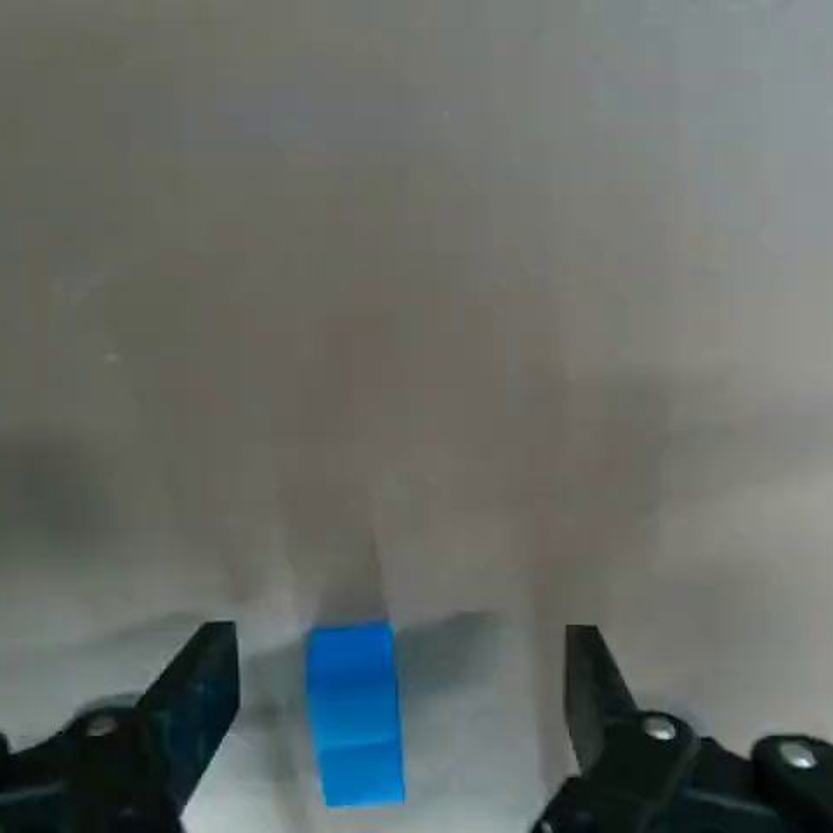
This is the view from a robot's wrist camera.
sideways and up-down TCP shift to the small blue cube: 0.012 m left; 0.002 m down
